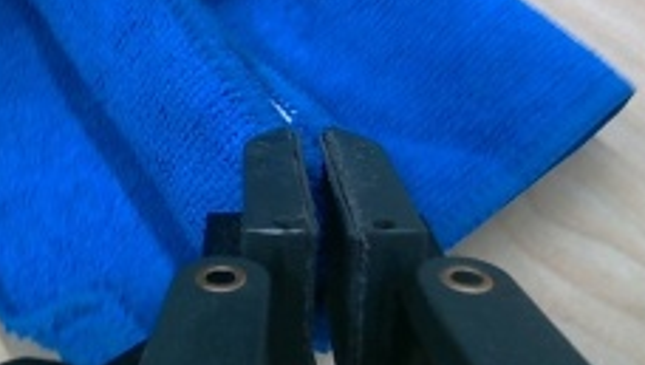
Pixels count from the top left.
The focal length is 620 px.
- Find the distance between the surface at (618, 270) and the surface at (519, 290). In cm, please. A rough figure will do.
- 9cm
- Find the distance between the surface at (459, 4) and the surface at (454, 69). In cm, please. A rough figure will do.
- 2cm
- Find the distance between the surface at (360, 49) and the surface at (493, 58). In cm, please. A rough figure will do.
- 3cm
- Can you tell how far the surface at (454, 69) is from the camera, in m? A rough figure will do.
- I'd say 0.14m.
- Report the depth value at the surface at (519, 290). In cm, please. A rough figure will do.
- About 7cm.
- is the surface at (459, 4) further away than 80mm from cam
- Yep.
